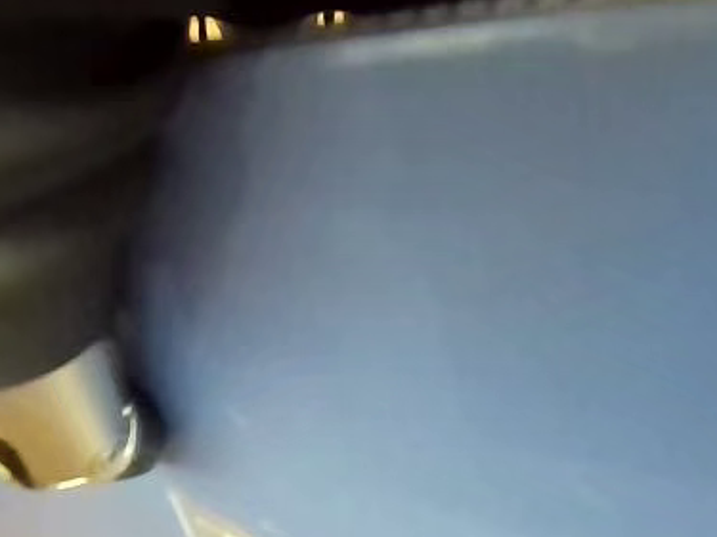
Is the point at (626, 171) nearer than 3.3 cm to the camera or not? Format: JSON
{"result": false}
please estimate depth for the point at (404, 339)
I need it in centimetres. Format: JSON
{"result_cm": 6.0}
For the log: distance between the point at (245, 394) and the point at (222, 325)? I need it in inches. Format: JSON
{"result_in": 0.4}
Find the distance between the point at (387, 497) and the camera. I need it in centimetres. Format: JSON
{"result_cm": 7.5}
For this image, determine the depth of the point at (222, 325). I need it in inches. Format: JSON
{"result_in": 2.8}
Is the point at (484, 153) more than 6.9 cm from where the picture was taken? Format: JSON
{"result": false}
